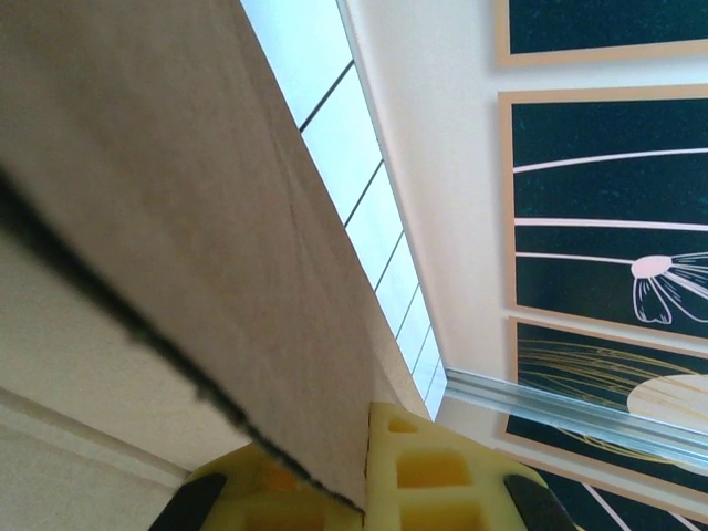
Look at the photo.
Quick one: depth of the point at (96, 346) in m? A rough figure will do. Digits only.
0.17

Quick one: depth of the point at (513, 23) in m? A rough figure will do. Digits only.
0.32

Quick one: depth of the point at (49, 395) in m? A rough figure will do. Digits only.
0.17

Quick one: depth of the point at (181, 470) in m? A rough figure will do. Digits only.
0.24

